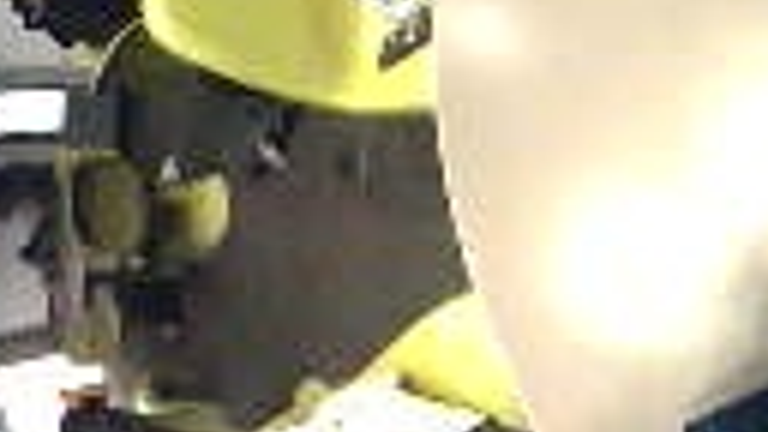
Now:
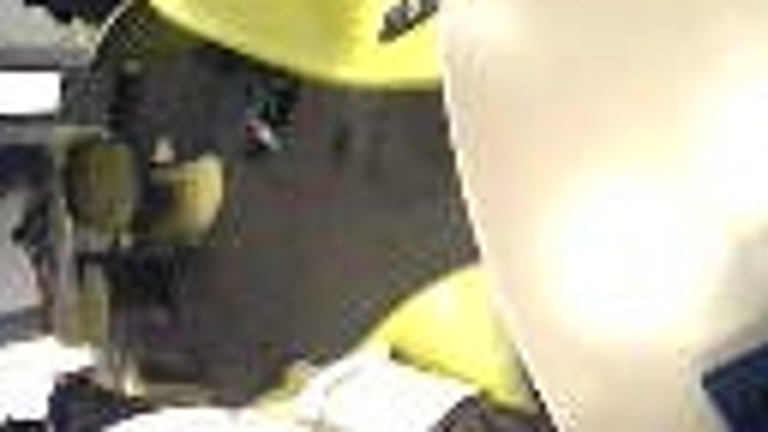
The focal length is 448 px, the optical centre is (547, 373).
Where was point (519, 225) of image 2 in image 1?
[512, 277]
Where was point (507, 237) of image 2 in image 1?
[501, 288]
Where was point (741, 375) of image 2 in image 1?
[722, 425]
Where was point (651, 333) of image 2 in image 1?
[644, 373]
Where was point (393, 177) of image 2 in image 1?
[397, 200]
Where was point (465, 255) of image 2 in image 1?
[467, 283]
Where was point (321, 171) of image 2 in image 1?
[325, 194]
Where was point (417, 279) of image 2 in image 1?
[424, 300]
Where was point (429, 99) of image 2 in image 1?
[427, 125]
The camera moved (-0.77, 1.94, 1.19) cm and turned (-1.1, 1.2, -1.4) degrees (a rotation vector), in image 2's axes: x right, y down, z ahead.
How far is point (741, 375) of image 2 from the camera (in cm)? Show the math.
In image 1: (722, 425)
Lens distortion: too large to triangulate
Estimated depth ≈ 16.0 cm
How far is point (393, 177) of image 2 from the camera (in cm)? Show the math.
In image 1: (397, 200)
Lens distortion: too large to triangulate
Estimated depth ≈ 131.2 cm
